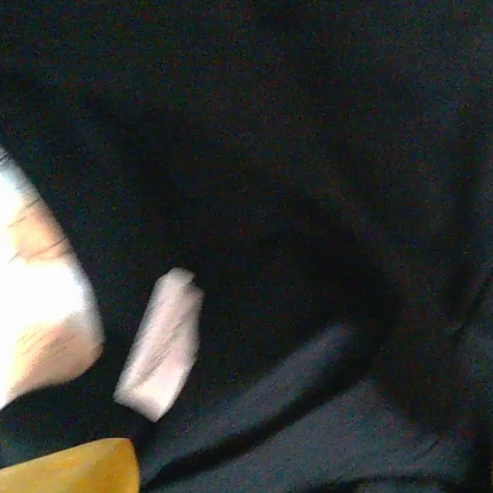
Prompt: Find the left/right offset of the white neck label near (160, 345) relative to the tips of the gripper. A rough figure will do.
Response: Just about 4cm to the left.

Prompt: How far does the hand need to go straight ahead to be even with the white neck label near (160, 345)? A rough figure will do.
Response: I'd say 4cm.

